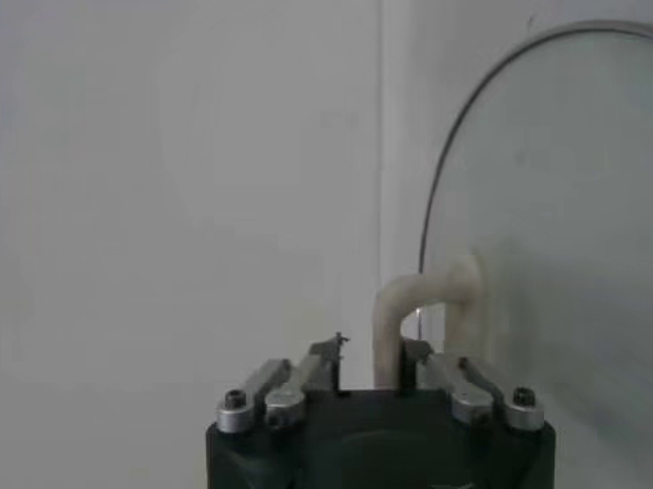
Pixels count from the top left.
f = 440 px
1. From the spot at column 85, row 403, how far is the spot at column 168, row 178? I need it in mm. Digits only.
267
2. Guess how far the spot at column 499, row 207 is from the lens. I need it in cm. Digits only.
22.4
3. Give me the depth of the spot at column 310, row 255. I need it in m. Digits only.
0.493
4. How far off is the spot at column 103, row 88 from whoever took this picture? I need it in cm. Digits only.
42.9
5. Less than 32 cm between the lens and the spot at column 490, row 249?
Yes.
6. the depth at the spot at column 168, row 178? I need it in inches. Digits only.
17.9
